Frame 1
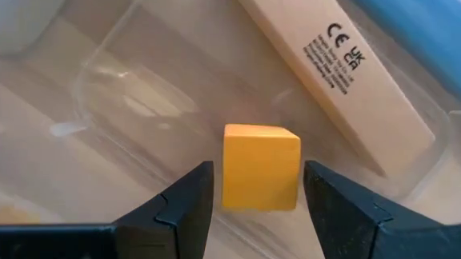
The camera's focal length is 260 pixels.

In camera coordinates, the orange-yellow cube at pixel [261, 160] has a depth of 98 millimetres.
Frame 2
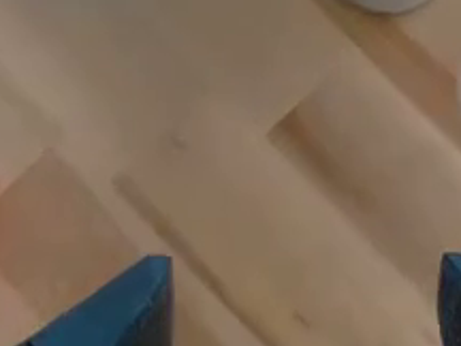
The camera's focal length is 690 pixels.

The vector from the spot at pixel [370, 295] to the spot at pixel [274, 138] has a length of 60 millimetres.
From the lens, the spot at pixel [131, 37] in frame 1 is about 128 millimetres away.
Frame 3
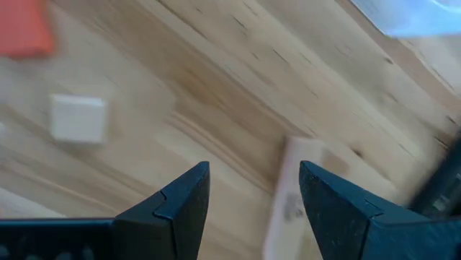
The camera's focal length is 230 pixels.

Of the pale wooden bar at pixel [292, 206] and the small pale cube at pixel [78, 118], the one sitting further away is the pale wooden bar.
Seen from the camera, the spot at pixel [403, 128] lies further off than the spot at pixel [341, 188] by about 157 millimetres.
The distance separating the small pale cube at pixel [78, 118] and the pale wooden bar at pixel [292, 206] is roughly 184 millimetres.
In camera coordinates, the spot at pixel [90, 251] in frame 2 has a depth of 221 millimetres.
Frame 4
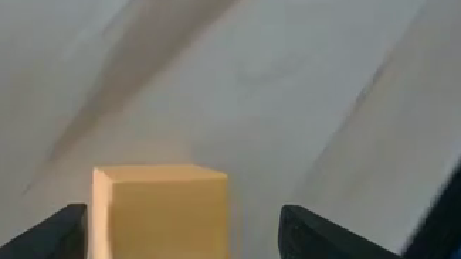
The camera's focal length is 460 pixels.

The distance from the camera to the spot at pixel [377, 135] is 170 millimetres.
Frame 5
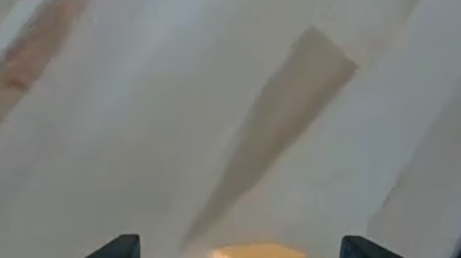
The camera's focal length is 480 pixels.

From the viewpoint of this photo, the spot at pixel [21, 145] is 183 millimetres away.
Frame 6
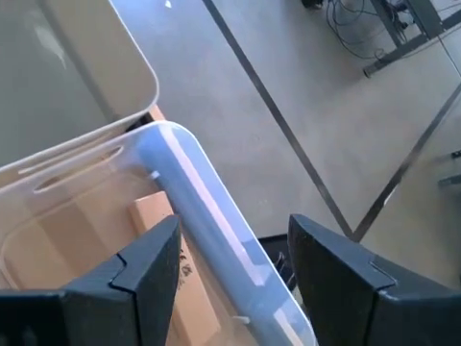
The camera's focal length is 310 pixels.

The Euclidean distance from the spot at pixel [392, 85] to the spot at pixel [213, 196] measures 3225 millimetres.
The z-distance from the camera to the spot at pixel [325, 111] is 2140 millimetres.
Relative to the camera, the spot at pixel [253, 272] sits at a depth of 249 millimetres.
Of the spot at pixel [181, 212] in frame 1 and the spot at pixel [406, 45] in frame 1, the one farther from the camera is the spot at pixel [406, 45] in frame 1.
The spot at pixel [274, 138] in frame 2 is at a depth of 229 millimetres.
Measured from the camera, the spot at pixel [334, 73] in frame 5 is 228 millimetres away.
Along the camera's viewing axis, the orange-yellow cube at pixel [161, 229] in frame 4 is 106 millimetres out.
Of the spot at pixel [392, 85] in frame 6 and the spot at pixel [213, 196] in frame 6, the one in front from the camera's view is the spot at pixel [213, 196] in frame 6.
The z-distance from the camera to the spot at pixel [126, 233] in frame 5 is 194 millimetres.
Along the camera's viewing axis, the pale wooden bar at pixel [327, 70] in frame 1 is 110 millimetres out.
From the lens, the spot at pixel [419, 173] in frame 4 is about 179 millimetres away.
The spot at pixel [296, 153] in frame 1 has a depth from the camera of 99 millimetres.
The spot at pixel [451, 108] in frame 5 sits 248 millimetres from the camera.
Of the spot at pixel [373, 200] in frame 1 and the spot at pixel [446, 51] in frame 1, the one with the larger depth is the spot at pixel [446, 51] in frame 1.
